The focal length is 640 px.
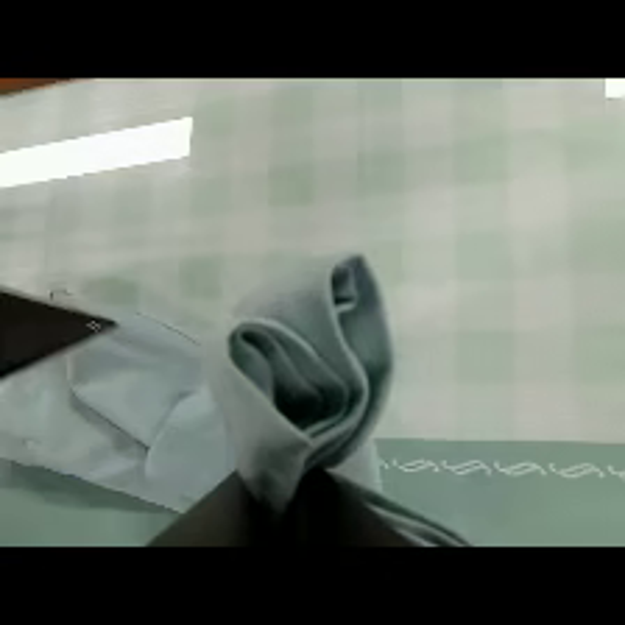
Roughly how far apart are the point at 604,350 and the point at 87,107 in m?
0.522

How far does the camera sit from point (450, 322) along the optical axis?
46.7 cm

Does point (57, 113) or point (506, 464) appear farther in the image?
point (57, 113)

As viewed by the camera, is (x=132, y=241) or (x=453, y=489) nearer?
(x=453, y=489)

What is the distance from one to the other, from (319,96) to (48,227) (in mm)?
286

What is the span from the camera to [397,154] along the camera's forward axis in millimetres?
515

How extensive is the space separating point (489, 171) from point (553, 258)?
0.277 ft

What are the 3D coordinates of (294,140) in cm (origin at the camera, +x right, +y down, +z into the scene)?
(2.0, -17.9, 55.1)

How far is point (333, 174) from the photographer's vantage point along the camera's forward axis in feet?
1.741

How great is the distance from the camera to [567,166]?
0.465 metres

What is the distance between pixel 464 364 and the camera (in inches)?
17.96

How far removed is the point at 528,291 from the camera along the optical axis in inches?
17.81

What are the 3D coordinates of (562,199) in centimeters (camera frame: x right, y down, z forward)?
(20.9, -10.7, 46.0)

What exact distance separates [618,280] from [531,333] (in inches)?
2.56

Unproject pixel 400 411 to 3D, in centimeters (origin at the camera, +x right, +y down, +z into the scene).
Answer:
(9.4, 4.6, 46.4)

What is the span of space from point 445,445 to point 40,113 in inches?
20.72

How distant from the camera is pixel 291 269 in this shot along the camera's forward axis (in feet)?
1.711

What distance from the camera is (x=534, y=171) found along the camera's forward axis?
47.3cm

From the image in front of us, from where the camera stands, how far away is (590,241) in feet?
1.463

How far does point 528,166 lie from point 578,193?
4.2 cm
